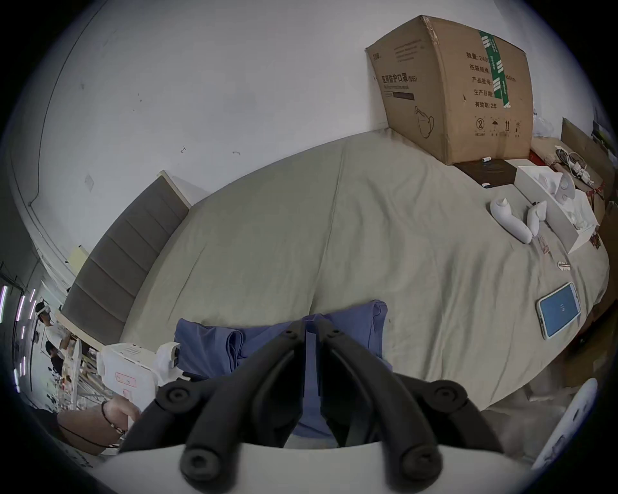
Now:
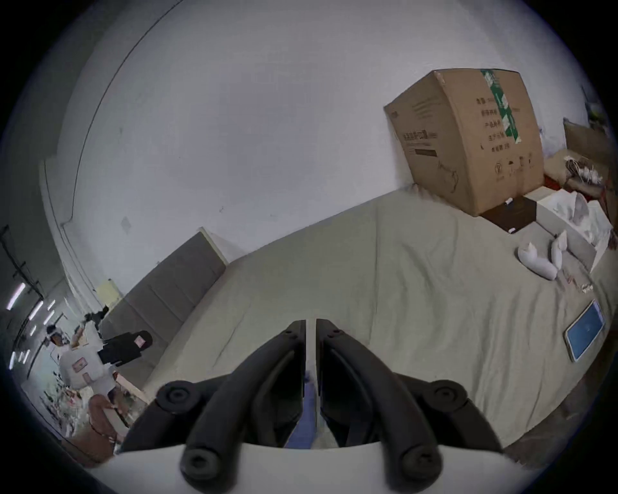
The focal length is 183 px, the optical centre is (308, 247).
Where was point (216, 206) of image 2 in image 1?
[177, 147]
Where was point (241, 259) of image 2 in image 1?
[204, 200]
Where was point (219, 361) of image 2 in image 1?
[177, 304]
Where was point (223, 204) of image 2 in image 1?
[185, 144]
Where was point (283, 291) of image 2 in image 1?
[238, 226]
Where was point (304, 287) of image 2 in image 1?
[259, 221]
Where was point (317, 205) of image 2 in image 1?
[283, 141]
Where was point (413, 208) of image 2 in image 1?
[382, 149]
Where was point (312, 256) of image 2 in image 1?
[271, 191]
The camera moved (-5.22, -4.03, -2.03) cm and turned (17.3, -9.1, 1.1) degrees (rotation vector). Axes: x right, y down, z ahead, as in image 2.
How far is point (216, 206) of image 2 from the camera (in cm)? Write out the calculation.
Same point in image 1: (177, 147)
Lens distortion: too large to triangulate
Depth: about 121.1 cm
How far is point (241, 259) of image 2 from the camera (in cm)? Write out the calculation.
Same point in image 1: (204, 200)
Lens distortion: too large to triangulate
Depth: about 133.6 cm
